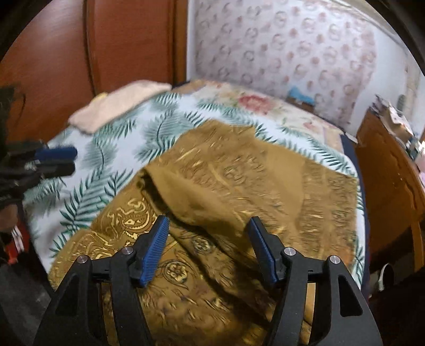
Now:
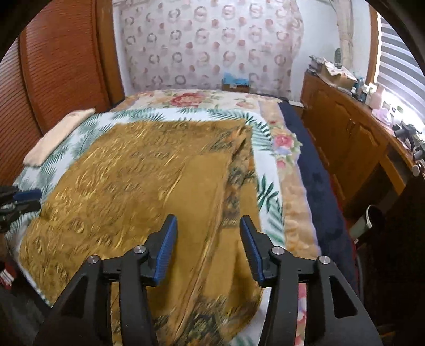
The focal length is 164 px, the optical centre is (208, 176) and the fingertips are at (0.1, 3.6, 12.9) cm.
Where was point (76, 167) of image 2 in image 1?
[163, 163]
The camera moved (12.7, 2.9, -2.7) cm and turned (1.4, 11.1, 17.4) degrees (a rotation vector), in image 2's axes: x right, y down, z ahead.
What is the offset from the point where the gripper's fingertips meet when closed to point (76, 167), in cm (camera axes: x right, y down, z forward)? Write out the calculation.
In image 1: (163, 163)
Lens distortion: too large to triangulate
Depth by eye ≈ 21.0 cm
Right of the camera ≈ -22.1 cm
Down from the camera ≈ -1.5 cm
Offset = (right, down, depth) - fingertips = (-22.1, -1.5, 21.0) - (0.1, 3.6, 12.9) = (-22.2, -5.1, 8.1) cm
Between the fingers? no
